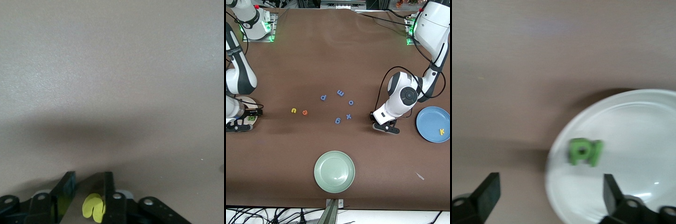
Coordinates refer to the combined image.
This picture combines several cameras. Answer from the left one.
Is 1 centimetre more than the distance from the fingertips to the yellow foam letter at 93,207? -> no
